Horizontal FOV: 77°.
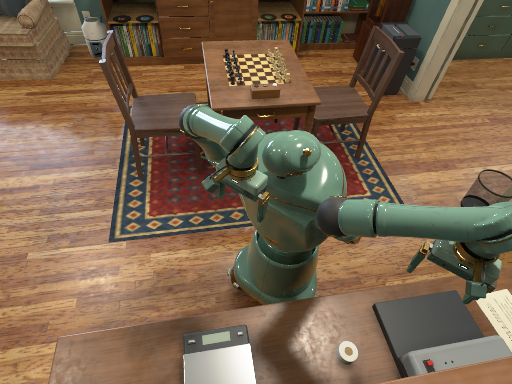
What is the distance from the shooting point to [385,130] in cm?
300.3

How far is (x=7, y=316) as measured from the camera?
5.706 feet

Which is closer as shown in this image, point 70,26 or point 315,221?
point 315,221

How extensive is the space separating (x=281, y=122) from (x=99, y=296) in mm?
2034

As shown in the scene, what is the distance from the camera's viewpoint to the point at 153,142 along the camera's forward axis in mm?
2712

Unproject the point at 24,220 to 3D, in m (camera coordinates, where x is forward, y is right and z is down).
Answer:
(2.142, -1.537, 0.189)

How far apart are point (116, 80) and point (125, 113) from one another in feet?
0.670

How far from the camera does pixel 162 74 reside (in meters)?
3.426

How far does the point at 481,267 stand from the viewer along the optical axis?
0.564 meters

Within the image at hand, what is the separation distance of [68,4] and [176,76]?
135.8 centimetres

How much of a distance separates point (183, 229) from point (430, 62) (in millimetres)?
2739

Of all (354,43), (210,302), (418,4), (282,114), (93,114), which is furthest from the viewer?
(354,43)

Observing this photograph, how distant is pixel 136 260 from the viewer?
199.7 cm

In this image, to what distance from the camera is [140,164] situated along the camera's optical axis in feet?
7.674

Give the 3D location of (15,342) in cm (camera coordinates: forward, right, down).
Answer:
(165.8, -123.6, 77.4)

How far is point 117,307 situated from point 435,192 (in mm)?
2378

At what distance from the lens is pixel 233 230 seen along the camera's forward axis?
218.2 cm

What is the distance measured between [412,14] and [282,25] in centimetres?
130.6

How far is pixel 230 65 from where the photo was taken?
2.026 m

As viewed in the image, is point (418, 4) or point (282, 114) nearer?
point (282, 114)

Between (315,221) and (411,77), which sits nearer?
(315,221)

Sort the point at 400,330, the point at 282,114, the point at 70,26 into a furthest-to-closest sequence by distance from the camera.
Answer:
the point at 70,26, the point at 282,114, the point at 400,330

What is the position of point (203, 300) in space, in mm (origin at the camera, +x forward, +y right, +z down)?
(1856, -302, 624)
